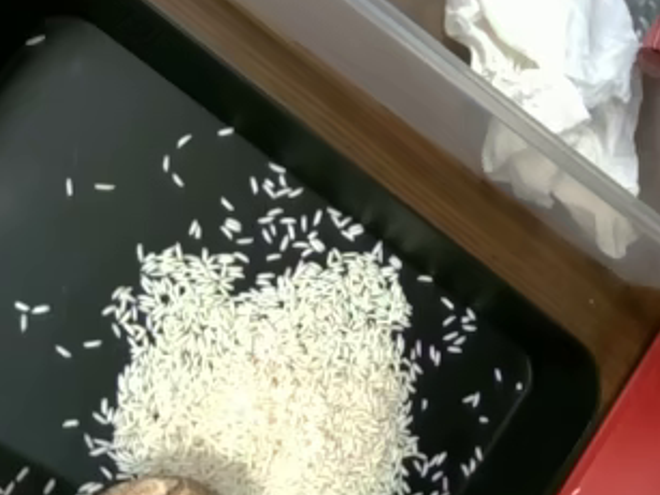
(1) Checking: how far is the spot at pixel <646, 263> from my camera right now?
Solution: 264 mm
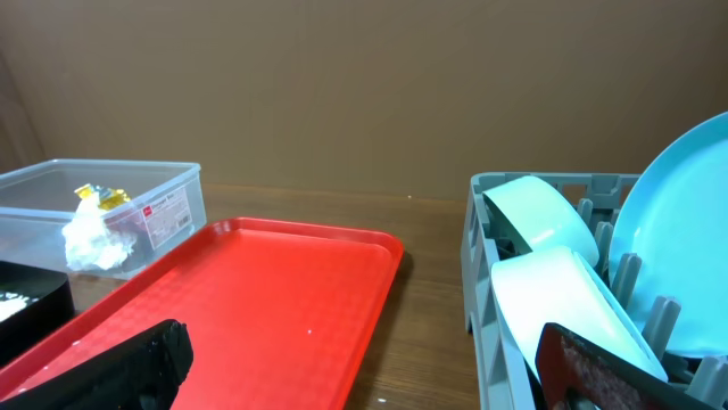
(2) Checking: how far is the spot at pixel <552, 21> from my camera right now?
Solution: 479 mm
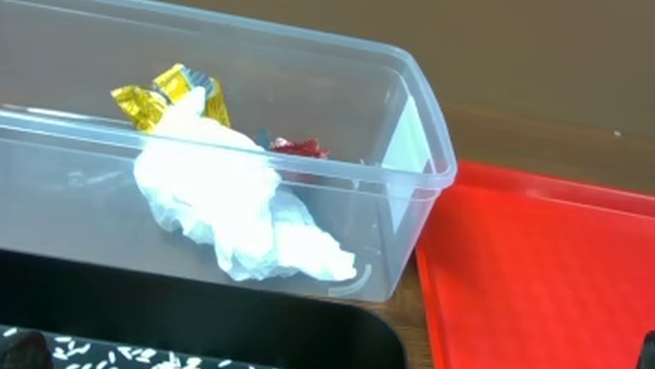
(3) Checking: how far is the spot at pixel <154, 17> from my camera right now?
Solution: 419 mm
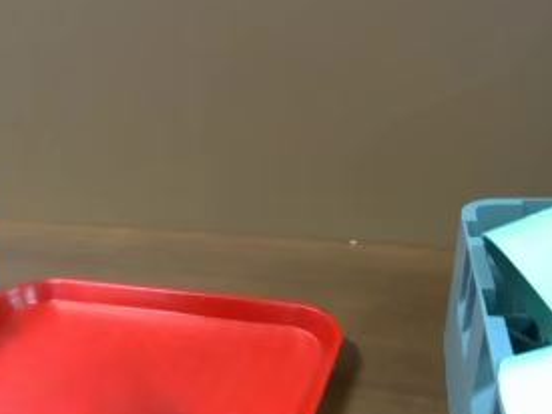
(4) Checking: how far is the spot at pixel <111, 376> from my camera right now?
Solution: 442 mm
